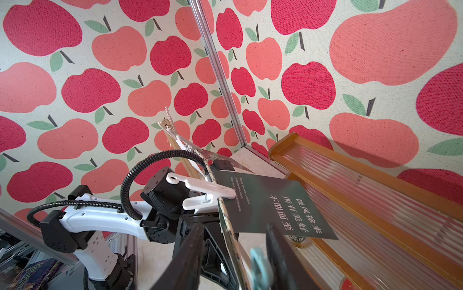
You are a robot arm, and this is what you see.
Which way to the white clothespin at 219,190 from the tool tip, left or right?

Left.

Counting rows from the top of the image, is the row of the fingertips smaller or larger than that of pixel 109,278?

Smaller.

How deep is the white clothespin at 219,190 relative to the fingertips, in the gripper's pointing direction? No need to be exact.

0.09 m.

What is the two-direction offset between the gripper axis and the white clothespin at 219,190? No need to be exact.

Left 0.02 m, then down 0.05 m.

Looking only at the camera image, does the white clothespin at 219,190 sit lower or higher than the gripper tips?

Higher.

